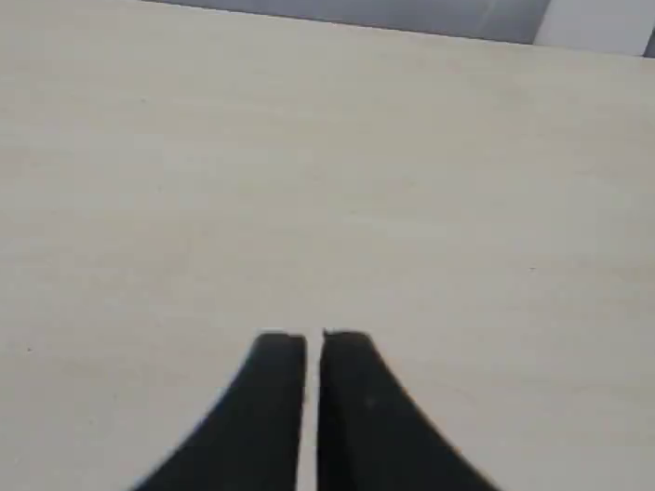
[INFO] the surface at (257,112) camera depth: 539 mm
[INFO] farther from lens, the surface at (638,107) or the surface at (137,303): The surface at (638,107)
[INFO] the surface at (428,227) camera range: 466 mm
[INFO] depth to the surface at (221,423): 89 mm
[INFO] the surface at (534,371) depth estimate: 385 mm
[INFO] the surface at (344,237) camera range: 443 mm
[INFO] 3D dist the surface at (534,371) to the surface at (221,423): 317 mm
